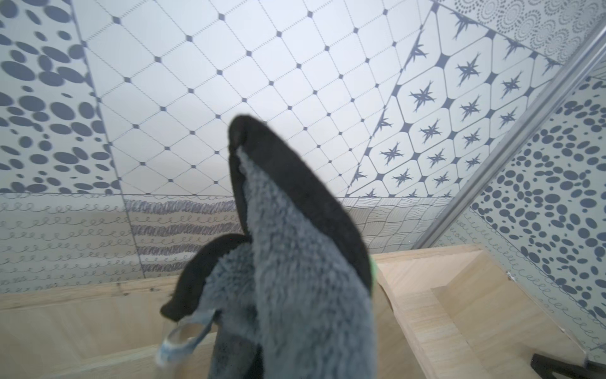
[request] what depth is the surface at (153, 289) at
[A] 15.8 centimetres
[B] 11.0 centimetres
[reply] A
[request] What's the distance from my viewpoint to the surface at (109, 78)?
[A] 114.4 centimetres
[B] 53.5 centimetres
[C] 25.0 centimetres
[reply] C
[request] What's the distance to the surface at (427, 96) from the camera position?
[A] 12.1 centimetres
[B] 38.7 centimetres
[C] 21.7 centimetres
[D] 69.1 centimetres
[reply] B
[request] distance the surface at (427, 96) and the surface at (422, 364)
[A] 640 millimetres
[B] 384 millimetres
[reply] B
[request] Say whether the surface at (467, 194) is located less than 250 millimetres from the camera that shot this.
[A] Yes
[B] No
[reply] B
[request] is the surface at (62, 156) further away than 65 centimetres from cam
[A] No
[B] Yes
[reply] A
